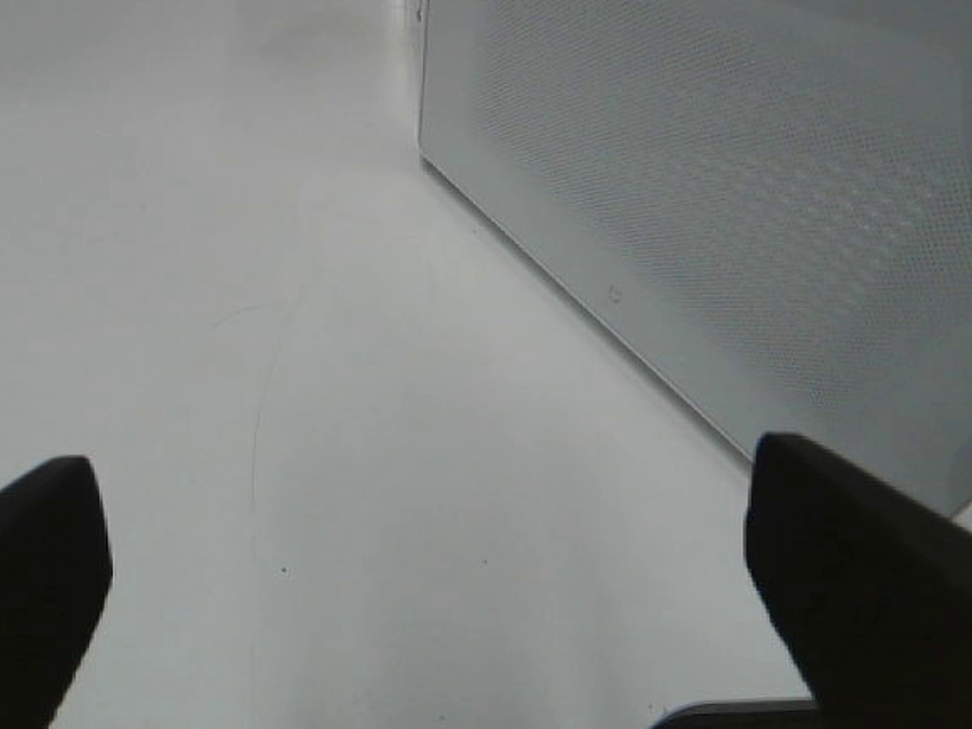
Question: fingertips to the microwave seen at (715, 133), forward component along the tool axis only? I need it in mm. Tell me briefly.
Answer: 234 millimetres forward.

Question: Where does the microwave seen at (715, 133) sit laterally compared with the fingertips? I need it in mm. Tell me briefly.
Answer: About 117 millimetres to the right.

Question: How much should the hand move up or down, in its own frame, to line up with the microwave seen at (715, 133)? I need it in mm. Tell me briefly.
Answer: Estimate: 22 millimetres up.

